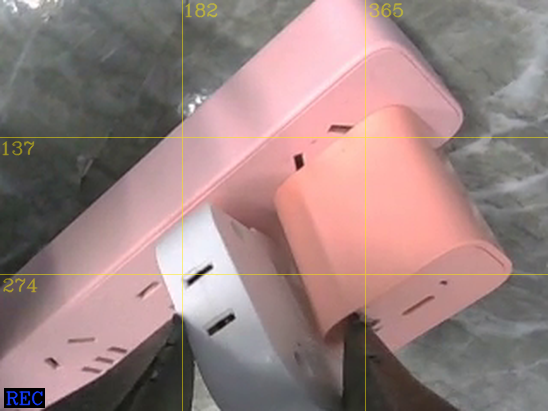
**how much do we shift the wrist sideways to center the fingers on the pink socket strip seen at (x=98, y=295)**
left by 4.6 centimetres

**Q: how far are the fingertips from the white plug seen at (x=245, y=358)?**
1.7 centimetres

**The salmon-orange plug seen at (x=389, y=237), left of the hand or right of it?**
right

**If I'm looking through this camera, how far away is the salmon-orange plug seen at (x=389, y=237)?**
15.0 centimetres

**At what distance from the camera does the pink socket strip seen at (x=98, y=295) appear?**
18.1 centimetres

